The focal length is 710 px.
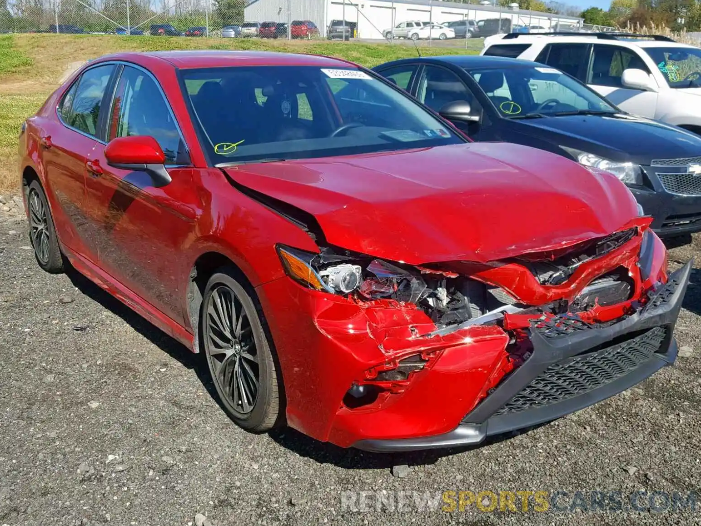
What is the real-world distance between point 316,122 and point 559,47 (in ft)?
22.8

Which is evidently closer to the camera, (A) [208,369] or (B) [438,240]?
(B) [438,240]

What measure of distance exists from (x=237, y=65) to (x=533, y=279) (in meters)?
2.25

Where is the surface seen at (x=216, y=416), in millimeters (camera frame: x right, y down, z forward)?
(-669, 764, 3545)

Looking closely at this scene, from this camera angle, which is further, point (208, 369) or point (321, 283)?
point (208, 369)

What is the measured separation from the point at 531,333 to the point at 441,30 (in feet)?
149

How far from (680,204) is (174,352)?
4217mm

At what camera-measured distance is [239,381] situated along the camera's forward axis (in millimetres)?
3304

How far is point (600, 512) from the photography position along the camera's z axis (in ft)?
9.27

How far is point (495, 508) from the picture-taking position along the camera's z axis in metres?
2.87

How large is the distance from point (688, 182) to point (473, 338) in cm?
416

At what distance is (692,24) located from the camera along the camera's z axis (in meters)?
47.8

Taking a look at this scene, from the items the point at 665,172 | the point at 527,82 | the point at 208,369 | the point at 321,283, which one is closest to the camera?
the point at 321,283

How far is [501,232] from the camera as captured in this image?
2.82 m

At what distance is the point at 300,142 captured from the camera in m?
3.78

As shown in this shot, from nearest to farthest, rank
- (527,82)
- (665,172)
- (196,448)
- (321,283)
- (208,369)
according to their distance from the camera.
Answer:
(321,283), (196,448), (208,369), (665,172), (527,82)

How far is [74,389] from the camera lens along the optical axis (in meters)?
3.85

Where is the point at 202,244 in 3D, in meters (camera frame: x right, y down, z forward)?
(-0.68, -0.08, 3.27)

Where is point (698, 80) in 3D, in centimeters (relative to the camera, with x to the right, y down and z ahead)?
(443, -232, 899)

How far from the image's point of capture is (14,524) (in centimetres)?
276

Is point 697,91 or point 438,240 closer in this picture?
point 438,240

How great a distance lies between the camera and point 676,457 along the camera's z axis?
3.18 metres

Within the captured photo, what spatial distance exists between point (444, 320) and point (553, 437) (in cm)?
104
